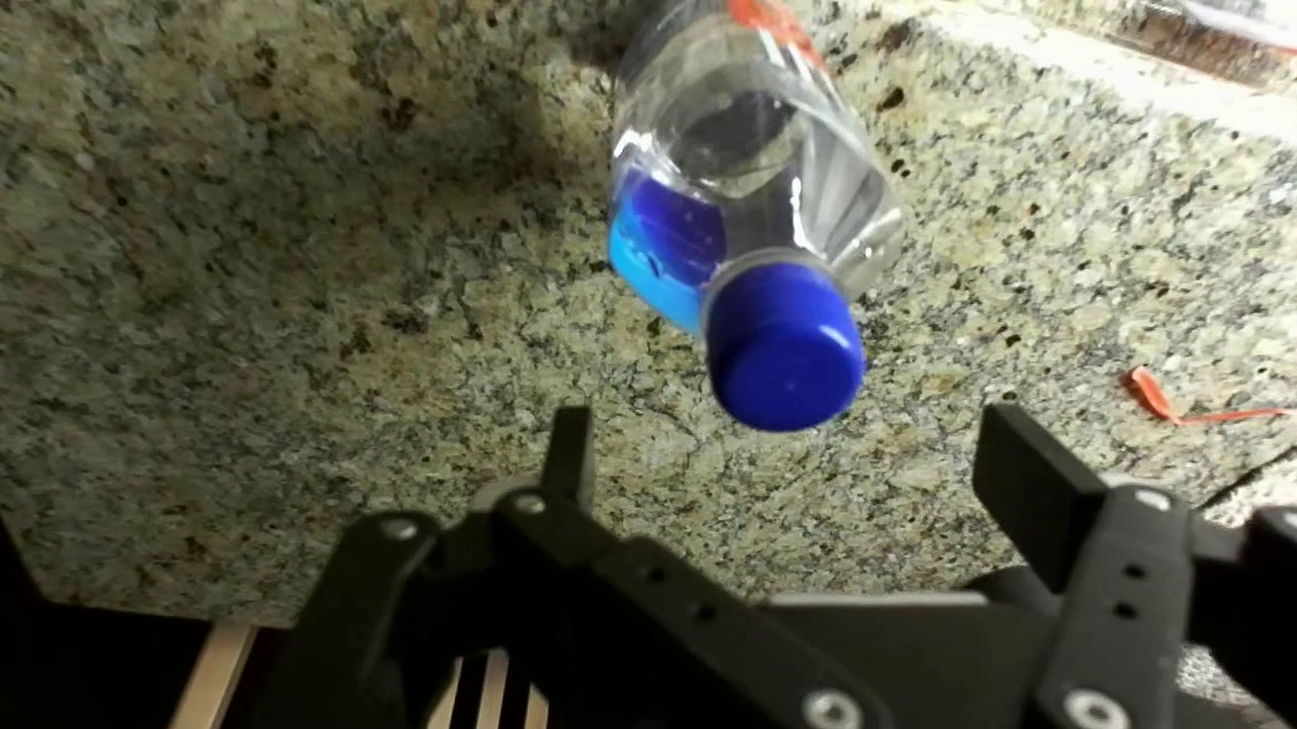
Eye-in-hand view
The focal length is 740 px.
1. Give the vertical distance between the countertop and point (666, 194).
around 125 mm
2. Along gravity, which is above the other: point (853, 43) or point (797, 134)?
point (797, 134)
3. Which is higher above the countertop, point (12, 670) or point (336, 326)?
point (12, 670)
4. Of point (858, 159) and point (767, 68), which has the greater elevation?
point (858, 159)
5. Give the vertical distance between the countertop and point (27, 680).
around 34 mm
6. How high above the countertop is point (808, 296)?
around 171 mm
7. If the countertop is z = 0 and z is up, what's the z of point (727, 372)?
around 181 mm
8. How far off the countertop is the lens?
around 286 mm
